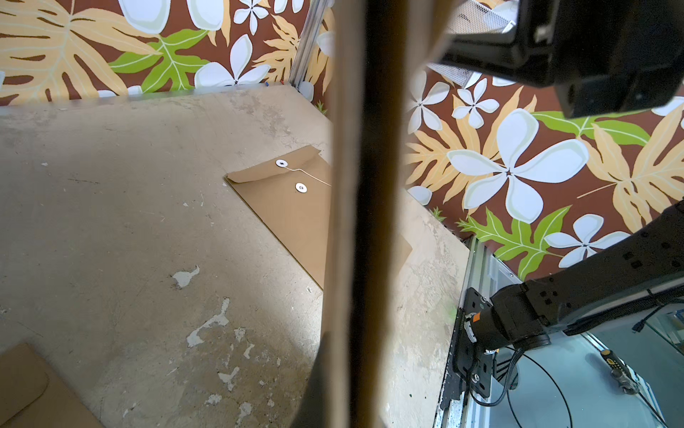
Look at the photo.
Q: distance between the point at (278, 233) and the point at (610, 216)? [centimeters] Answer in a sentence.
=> They're about 70.1 cm apart.
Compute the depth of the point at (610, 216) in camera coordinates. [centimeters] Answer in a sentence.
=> It's about 52.1 cm away.
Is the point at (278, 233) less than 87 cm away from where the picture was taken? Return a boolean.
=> True
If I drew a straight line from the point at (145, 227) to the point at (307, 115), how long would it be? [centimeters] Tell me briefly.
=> Looks like 49.0 cm.
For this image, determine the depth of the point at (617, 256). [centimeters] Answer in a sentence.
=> It's about 29.7 cm away.
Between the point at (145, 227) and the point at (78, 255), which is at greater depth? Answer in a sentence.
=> The point at (145, 227) is more distant.
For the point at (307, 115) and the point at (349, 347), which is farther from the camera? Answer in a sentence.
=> It would be the point at (307, 115).
